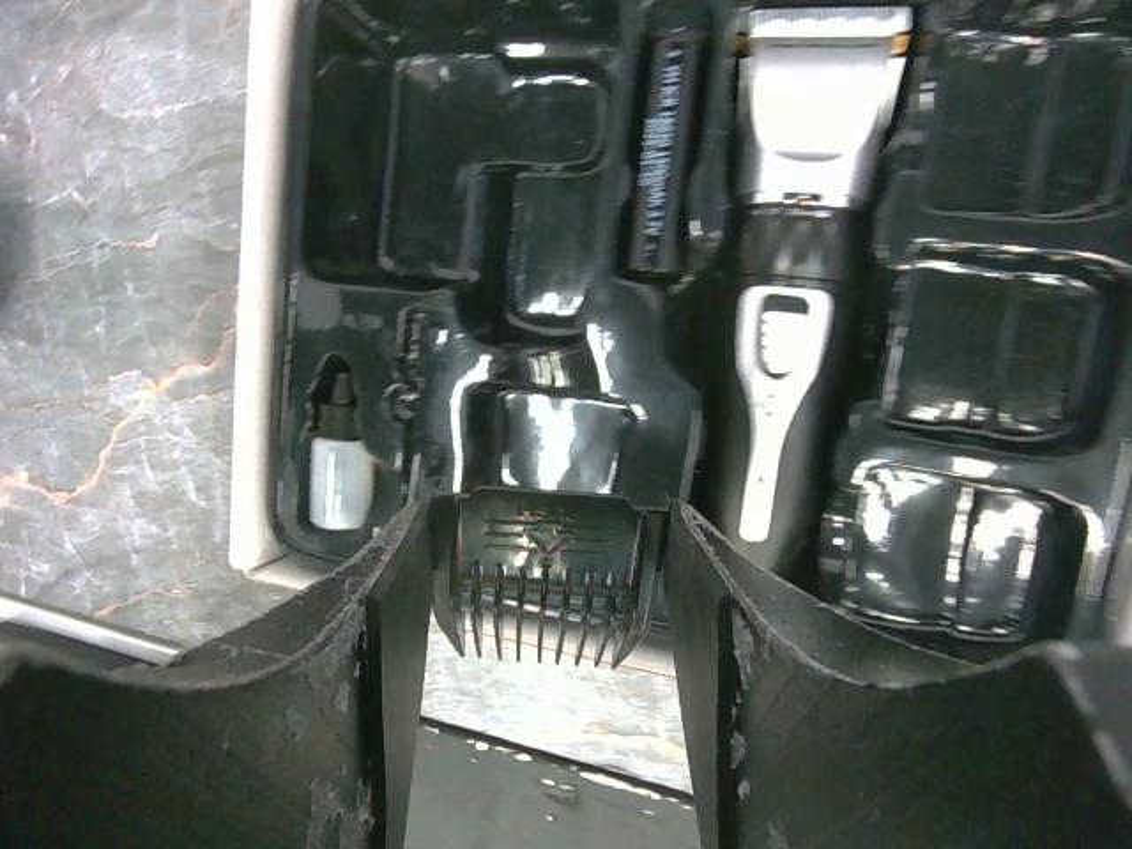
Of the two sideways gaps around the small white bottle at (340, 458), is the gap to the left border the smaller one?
yes
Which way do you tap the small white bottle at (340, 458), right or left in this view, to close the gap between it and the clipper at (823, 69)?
right
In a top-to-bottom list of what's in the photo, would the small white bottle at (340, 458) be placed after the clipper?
yes
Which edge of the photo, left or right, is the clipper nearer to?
right
